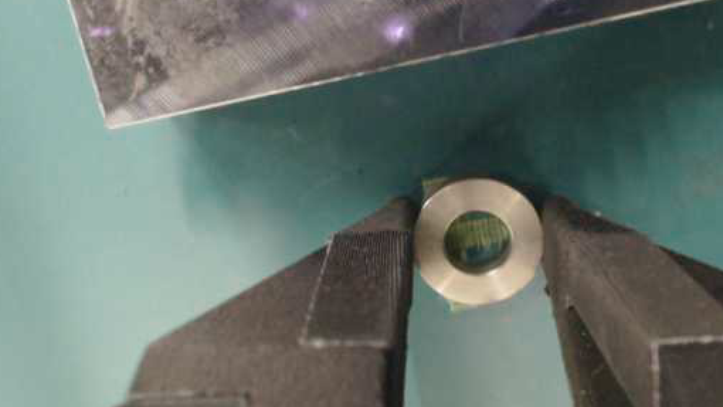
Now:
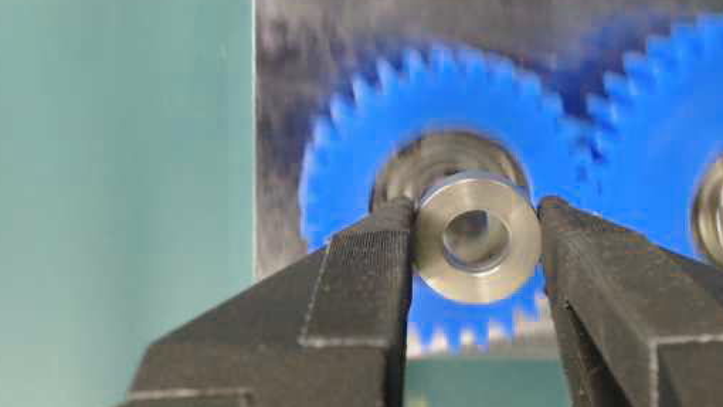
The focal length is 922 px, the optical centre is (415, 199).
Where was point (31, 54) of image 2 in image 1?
out of view
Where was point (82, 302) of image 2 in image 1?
out of view
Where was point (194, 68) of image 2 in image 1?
out of view
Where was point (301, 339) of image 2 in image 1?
on the gripper
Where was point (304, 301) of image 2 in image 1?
on the gripper
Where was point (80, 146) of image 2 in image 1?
out of view
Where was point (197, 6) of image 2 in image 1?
out of view
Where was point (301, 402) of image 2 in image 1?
on the gripper
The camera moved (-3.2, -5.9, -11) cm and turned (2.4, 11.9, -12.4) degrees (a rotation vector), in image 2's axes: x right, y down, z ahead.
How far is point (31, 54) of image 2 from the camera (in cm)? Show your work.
Match in image 1: out of view, so can't triangulate
Estimated depth ≈ 24.3 cm
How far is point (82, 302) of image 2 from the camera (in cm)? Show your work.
Match in image 1: out of view, so can't triangulate
Estimated depth ≈ 26.0 cm
